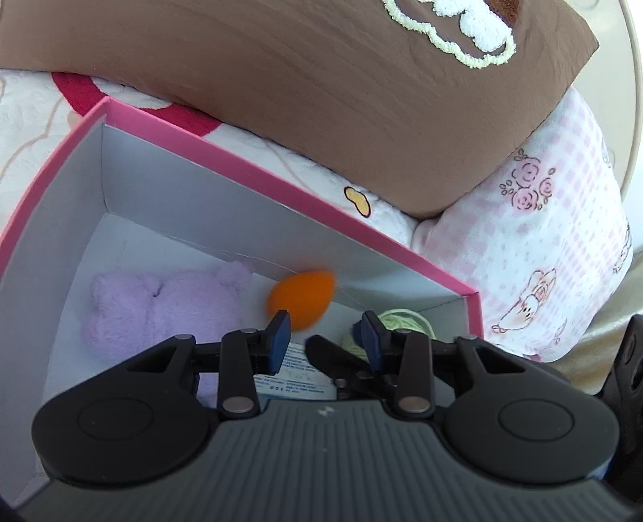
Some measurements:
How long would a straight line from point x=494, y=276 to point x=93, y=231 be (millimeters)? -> 408 millimeters
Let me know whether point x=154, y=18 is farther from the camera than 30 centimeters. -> no
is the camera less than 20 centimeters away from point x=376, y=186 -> no
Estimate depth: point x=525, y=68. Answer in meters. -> 0.209 meters
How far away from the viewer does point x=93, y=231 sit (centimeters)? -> 15.3 centimeters
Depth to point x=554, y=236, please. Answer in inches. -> 13.2 inches
